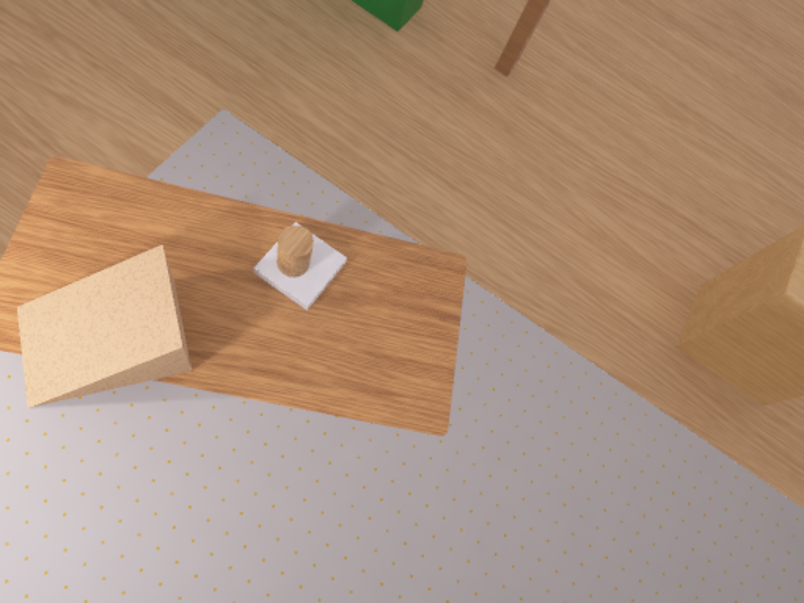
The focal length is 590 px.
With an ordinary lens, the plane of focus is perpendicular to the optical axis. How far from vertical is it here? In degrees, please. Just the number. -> 64
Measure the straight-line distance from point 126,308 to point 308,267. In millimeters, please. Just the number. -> 245
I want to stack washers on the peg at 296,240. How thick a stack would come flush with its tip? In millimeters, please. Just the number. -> 68
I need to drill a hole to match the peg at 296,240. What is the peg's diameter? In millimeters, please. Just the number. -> 47
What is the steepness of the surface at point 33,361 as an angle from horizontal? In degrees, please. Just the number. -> 29
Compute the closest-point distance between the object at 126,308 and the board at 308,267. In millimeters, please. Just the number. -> 108
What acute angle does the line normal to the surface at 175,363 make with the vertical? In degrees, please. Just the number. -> 90
